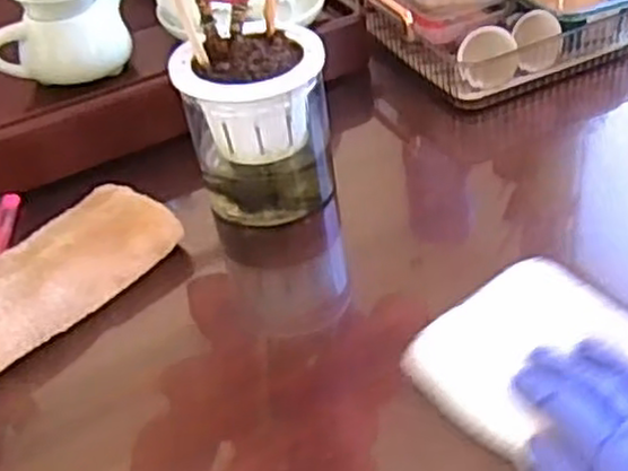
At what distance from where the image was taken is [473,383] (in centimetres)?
44.9

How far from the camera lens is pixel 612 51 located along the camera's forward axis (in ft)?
2.385

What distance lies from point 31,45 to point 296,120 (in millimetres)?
246

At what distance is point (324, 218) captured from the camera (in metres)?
0.646

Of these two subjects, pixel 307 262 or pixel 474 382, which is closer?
pixel 474 382

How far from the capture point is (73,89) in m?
0.719

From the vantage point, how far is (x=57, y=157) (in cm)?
67.6

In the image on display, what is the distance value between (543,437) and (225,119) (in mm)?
305

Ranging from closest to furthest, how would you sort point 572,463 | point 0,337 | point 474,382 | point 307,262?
1. point 572,463
2. point 474,382
3. point 0,337
4. point 307,262

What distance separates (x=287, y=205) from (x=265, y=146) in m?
0.059

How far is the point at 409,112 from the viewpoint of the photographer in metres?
0.782

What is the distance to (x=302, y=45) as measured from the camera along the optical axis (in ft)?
1.886

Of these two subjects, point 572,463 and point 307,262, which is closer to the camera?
point 572,463

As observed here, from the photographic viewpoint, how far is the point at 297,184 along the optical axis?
0.614 m

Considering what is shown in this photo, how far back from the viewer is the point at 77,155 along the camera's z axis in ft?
2.255

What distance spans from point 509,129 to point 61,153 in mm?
383

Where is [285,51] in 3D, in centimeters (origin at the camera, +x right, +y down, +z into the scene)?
(-1.7, -13.3, 57.3)

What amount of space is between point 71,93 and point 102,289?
0.236 m

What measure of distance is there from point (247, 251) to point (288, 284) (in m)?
0.043

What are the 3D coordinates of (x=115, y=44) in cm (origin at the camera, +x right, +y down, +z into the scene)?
(-16.0, -16.1, 69.0)

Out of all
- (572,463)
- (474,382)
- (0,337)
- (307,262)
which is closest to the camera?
(572,463)

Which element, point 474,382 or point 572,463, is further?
point 474,382

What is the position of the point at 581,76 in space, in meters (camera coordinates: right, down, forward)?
(0.261, -0.155, 0.730)
